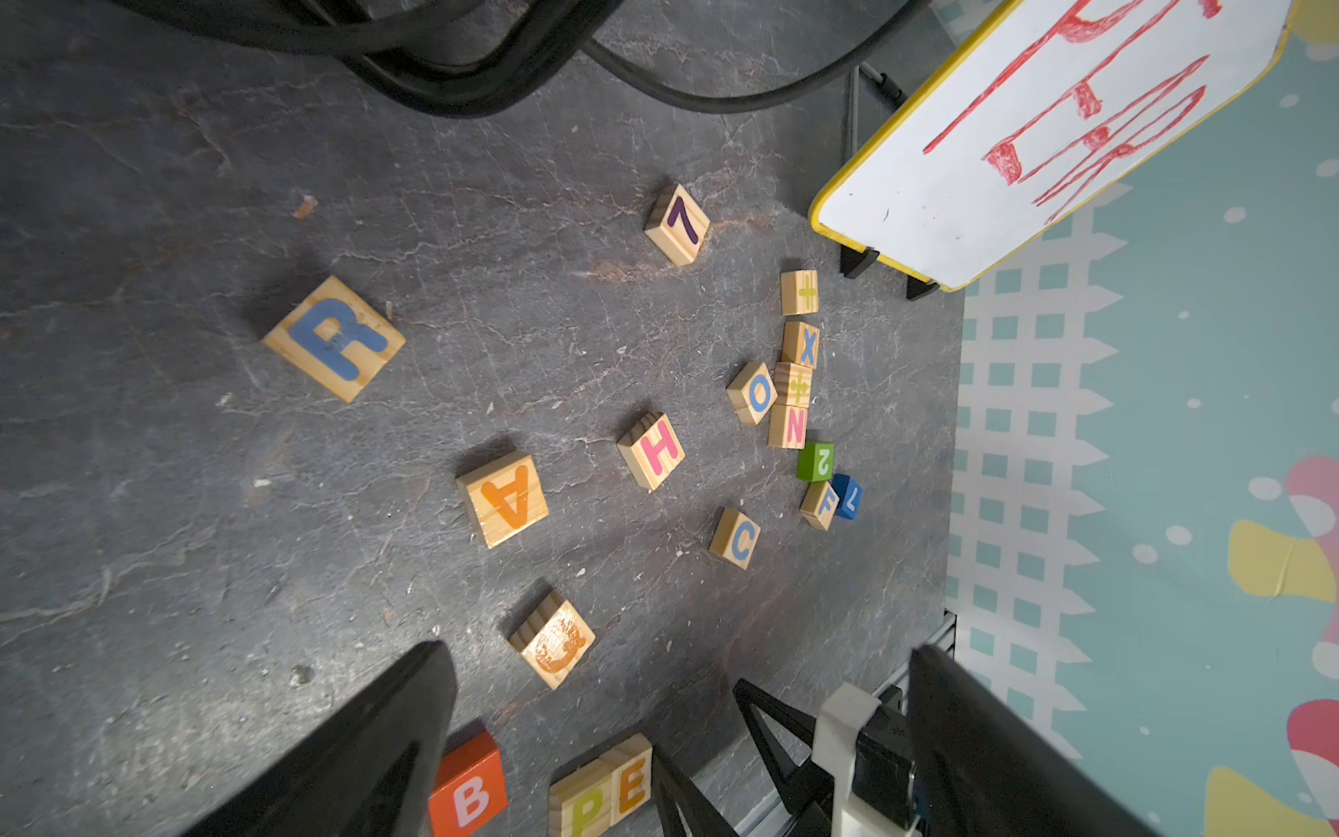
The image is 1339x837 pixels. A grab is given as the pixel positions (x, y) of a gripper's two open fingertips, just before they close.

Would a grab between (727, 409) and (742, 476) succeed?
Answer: No

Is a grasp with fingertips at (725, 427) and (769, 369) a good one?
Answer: Yes

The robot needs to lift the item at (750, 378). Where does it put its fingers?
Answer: [[732, 368], [750, 433]]

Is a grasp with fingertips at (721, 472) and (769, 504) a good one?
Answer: No

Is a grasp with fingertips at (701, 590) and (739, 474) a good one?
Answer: Yes

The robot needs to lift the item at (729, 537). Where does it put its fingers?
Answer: [[714, 575], [743, 499]]

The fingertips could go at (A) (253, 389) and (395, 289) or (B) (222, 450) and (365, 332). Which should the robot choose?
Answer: A

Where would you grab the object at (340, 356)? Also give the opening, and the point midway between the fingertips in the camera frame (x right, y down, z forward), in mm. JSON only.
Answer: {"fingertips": [[260, 282], [400, 391]], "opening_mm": 52, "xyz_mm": [-122, -22, 168]}

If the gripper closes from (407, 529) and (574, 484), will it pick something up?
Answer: Yes

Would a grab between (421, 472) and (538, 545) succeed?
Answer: Yes

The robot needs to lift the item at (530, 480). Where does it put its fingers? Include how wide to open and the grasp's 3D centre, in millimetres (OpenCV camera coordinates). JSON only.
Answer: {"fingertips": [[440, 526], [549, 467]], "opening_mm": 53, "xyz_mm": [-80, 37, 212]}

